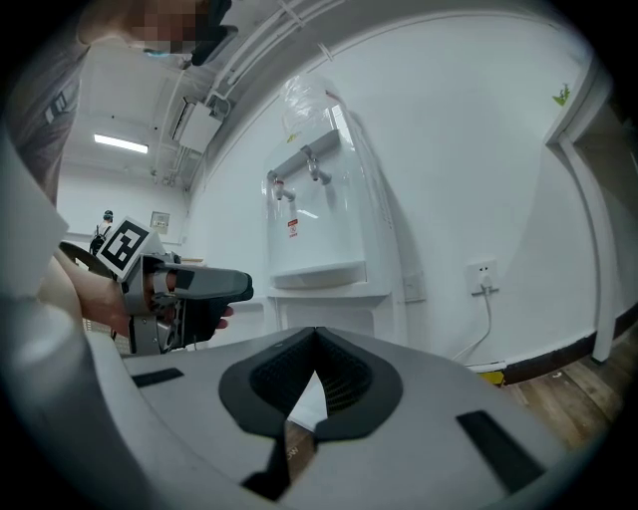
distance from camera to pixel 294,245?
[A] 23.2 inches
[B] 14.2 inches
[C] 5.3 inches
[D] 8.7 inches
B
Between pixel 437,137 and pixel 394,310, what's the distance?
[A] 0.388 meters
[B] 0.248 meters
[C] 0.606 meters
C
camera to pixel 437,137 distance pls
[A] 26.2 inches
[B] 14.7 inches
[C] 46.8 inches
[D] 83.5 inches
B
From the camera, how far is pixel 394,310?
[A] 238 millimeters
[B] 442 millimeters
A
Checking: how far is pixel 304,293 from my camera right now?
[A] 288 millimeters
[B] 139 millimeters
A
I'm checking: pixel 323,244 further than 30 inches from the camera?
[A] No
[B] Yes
A
